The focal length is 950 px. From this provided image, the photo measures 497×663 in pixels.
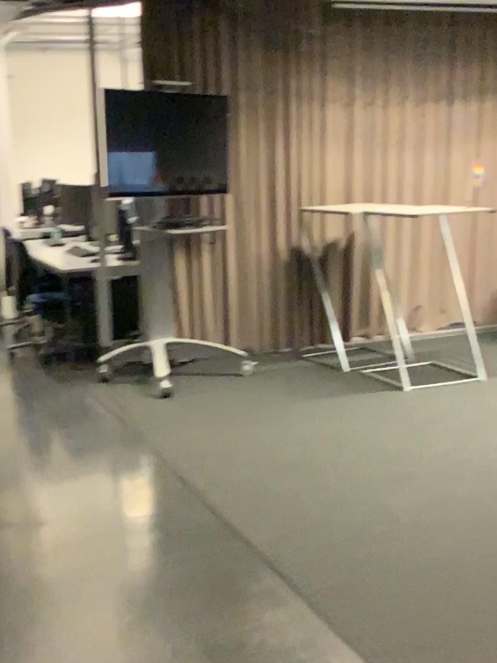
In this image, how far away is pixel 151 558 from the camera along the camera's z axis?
11.9 ft

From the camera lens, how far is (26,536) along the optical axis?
3.83m

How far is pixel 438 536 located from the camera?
3.78 meters

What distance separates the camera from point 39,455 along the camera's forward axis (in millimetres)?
4818

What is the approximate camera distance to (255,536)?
151 inches

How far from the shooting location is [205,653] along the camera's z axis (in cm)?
291

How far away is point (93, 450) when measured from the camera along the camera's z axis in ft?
16.0
